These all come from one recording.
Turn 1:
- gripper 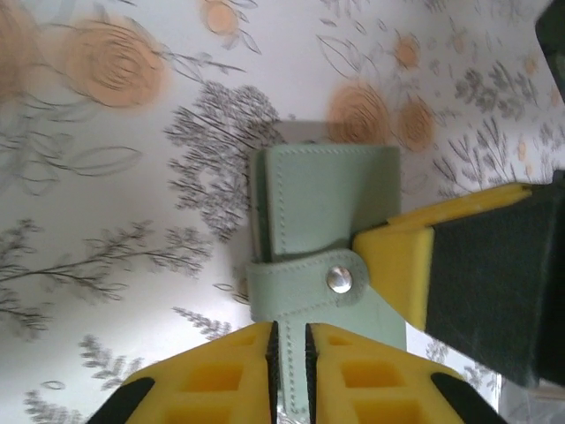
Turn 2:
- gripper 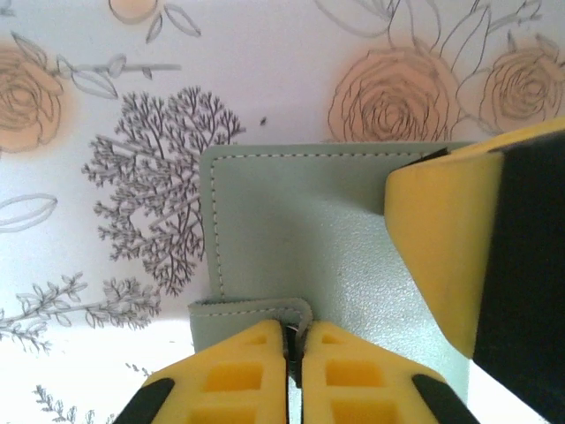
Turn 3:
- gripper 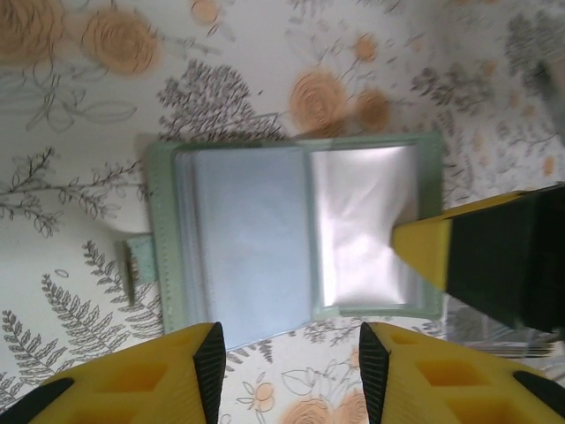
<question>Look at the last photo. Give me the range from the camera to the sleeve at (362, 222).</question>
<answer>About 7 inches.</answer>
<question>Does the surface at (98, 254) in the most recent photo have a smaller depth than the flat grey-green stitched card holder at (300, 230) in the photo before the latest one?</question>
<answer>No.</answer>
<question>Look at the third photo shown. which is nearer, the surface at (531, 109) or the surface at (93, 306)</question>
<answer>The surface at (93, 306).</answer>
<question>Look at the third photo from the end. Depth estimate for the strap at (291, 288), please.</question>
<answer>About 5 inches.</answer>
